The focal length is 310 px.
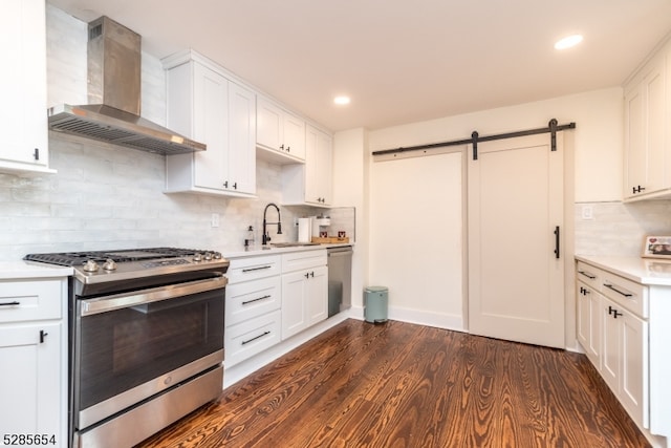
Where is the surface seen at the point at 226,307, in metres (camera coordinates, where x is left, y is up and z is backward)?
(0.75, -0.58, -2.16)

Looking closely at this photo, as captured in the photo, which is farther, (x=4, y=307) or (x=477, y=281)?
(x=477, y=281)

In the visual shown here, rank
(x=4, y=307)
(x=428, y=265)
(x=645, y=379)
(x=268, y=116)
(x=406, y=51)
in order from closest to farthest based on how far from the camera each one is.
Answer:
(x=4, y=307), (x=645, y=379), (x=406, y=51), (x=268, y=116), (x=428, y=265)

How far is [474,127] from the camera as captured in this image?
3.33 metres

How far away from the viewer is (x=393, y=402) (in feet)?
6.54

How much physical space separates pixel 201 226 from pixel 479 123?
9.65ft

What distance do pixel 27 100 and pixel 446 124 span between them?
3.40m

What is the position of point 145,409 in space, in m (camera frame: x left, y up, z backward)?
(0.96, -0.93, -1.57)

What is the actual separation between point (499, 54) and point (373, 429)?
2.58 m

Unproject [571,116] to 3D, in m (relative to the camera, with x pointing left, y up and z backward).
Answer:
(-2.19, 0.99, -2.88)

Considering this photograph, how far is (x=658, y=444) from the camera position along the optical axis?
5.16ft

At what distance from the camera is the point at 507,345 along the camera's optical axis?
297 cm

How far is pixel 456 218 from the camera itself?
134 inches

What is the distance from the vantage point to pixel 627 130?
102 inches

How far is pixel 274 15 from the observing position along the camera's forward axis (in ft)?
5.99

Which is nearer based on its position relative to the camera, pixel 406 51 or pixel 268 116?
pixel 406 51

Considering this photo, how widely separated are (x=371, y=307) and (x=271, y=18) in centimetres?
292

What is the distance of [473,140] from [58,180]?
3.46 metres

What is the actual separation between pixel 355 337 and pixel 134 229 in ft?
7.15

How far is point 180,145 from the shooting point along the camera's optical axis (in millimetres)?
1997

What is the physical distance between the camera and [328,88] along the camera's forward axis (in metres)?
2.77

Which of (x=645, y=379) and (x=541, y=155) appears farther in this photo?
(x=541, y=155)

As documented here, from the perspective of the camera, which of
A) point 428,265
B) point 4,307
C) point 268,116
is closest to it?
point 4,307
